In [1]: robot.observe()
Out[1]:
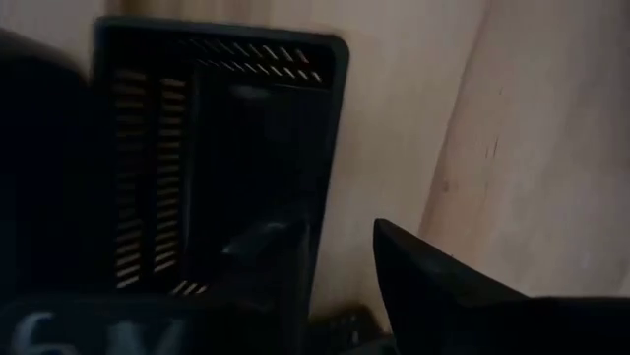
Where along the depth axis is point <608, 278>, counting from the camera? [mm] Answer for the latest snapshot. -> 206
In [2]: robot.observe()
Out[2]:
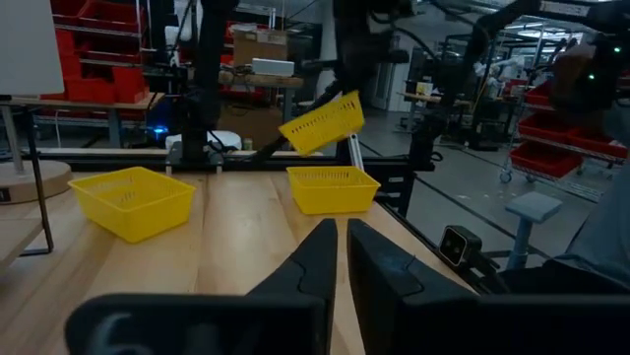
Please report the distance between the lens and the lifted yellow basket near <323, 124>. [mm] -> 609
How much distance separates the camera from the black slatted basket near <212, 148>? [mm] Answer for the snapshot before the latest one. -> 195
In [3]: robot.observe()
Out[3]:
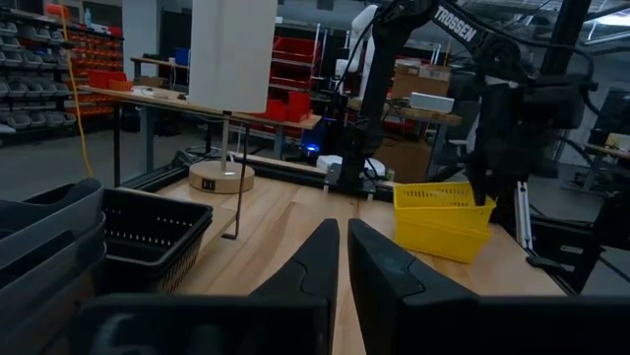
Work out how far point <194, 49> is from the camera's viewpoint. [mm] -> 598
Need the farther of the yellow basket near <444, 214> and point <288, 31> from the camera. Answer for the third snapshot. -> point <288, 31>
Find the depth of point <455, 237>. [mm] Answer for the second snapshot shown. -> 439
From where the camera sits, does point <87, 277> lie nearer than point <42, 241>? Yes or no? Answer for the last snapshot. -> No
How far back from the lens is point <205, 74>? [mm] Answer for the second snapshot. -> 652
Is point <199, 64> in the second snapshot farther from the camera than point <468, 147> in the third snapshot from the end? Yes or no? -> Yes
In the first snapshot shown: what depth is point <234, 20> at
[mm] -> 170
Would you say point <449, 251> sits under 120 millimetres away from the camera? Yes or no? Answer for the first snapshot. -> No
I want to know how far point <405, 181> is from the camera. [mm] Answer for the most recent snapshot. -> 2551
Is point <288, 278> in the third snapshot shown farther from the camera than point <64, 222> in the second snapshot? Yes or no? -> No
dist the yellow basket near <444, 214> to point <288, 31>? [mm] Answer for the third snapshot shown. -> 4271
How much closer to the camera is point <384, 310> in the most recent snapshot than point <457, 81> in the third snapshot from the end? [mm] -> 109
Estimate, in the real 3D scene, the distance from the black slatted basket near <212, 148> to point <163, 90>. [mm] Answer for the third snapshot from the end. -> 42
